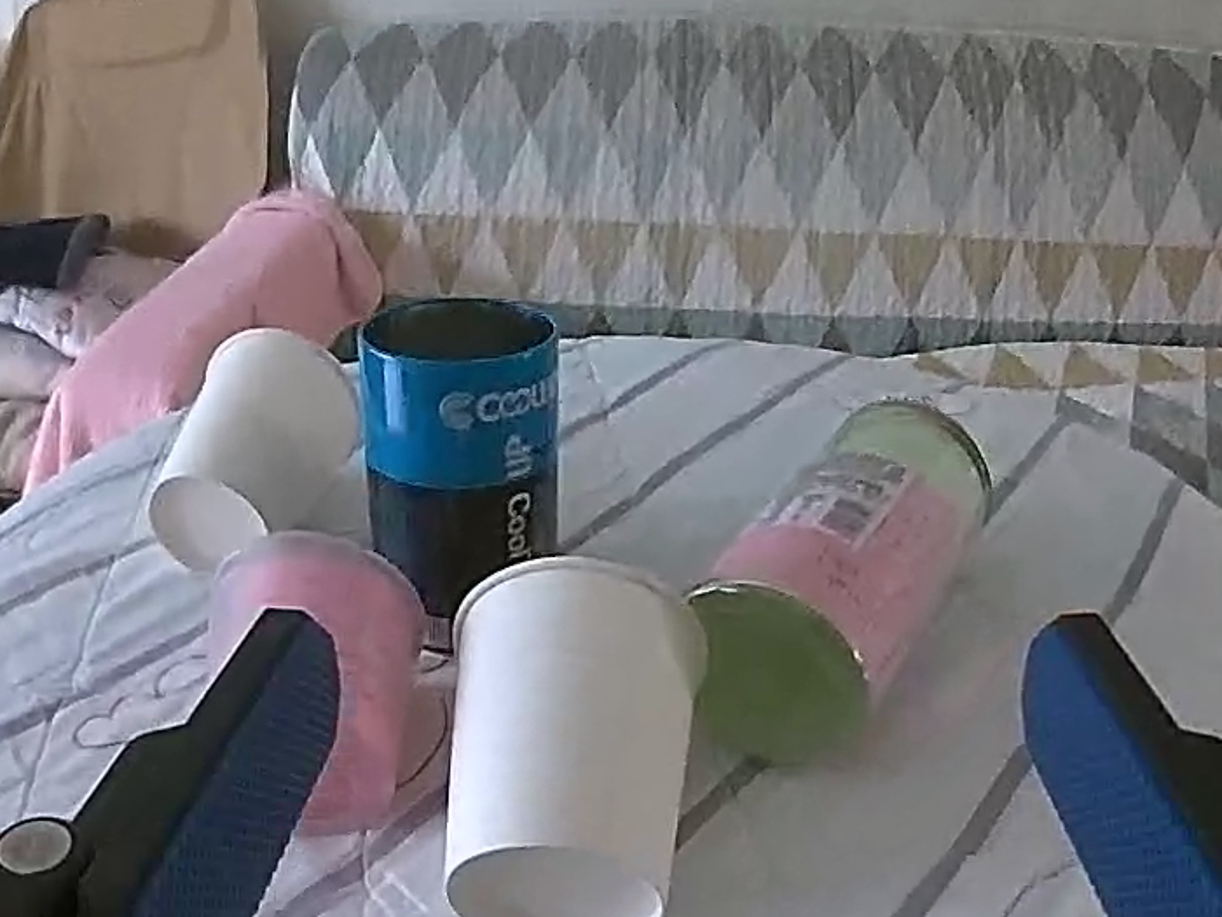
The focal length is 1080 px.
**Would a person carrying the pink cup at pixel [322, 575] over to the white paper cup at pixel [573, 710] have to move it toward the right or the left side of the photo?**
Right

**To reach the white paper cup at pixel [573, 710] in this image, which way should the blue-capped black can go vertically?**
Down

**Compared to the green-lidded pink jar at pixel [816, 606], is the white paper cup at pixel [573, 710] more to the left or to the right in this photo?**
Left

